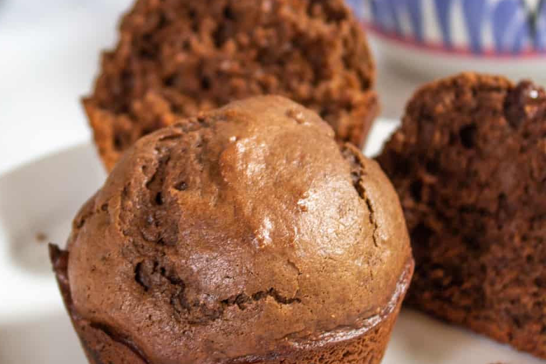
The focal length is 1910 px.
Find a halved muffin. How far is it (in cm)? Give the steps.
Position in the image: (234, 47)
Endpoints: (99, 71), (361, 26)
Size in the image = √((361 − 99)² + (71 − 26)²) = 266 px
Real size ≈ 6.0 cm
Distance = focal length × real size / size in the image = 1910 × 6.0 / 266 = 43.1 cm
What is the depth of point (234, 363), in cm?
34.9
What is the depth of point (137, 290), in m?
0.351
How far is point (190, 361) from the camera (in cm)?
34.9
